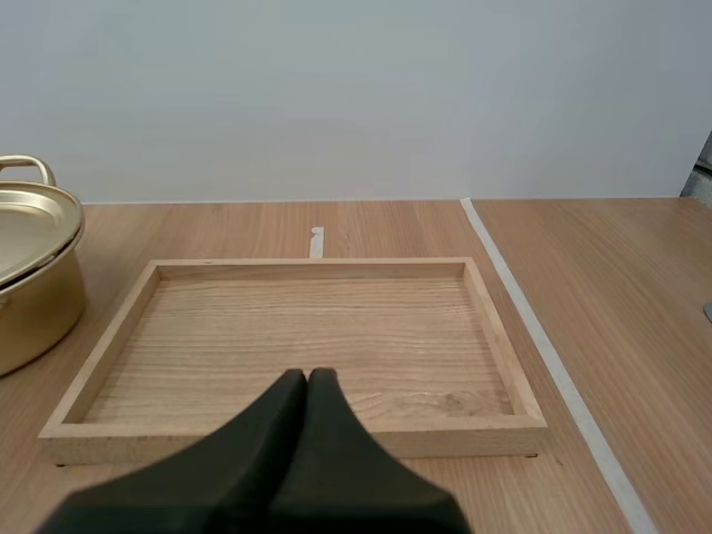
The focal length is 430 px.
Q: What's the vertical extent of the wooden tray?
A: 2.4 cm
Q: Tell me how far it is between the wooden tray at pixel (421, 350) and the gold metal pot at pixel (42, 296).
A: 24.4 cm
